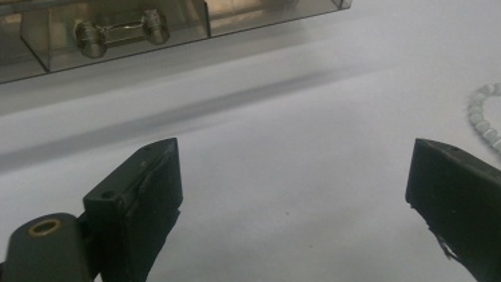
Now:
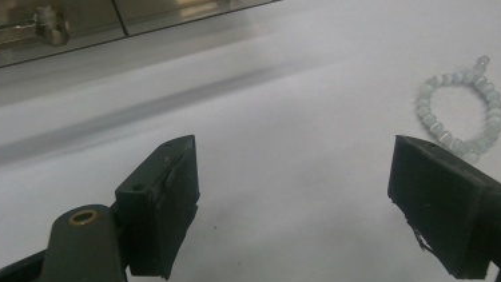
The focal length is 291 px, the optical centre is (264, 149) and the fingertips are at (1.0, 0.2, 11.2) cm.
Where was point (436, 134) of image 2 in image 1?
[489, 140]
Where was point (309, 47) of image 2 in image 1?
[365, 53]
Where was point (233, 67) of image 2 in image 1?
[294, 69]
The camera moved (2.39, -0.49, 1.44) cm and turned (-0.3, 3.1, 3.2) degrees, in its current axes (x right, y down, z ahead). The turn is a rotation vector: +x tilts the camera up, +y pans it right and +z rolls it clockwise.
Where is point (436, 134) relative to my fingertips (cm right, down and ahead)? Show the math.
Same point in image 1: (489, 140)
Lens distortion: small
With the camera's turn undone = (489, 140) rotated by (0.3, -3.1, -3.2) degrees = (464, 127)
Shift in x = 464 - 436 = 28 px
Pixels from centre = 464 - 264 = 200 px
Depth = (focal length * move right - pixels from centre * move ahead) / shift = (291 * 2.39 - 200 * 1.44) / 28 = (695.49 - 288) / 28 = 407.49 / 28 = 14.6 cm
Right of the camera = (x - centre x) * depth / focal length = (436 - 264) * 14.6 / 291 = 8.6 cm
Down from the camera = (y - centre y) * depth / focal length = (134 - 149) * 14.6 / 291 = -0.8 cm
From the fingertips = (right, down, depth) - fingertips = (8.6, -0.8, 14.6) - (1.0, 0.2, 11.2) = (7.6, -1.0, 3.4) cm
Would closing now pinch that exact spot? no
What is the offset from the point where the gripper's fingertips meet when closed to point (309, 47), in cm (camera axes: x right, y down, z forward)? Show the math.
Same point in image 1: (365, 53)
Lens distortion: small
With the camera's turn undone = (365, 53) rotated by (0.3, -3.1, -3.2) degrees = (342, 48)
Shift in x = 342 - 309 = 33 px
Pixels from centre = 342 - 264 = 78 px
Depth = (focal length * move right - pixels from centre * move ahead) / shift = (291 * 2.39 - 78 * 1.44) / 33 = (695.49 - 112.32) / 33 = 583.17 / 33 = 17.7 cm
Right of the camera = (x - centre x) * depth / focal length = (309 - 264) * 17.7 / 291 = 2.7 cm
Down from the camera = (y - centre y) * depth / focal length = (47 - 149) * 17.7 / 291 = -6.2 cm
From the fingertips = (right, down, depth) - fingertips = (2.7, -6.2, 17.7) - (1.0, 0.2, 11.2) = (1.7, -6.4, 6.5) cm
Would closing now pinch that exact spot? no
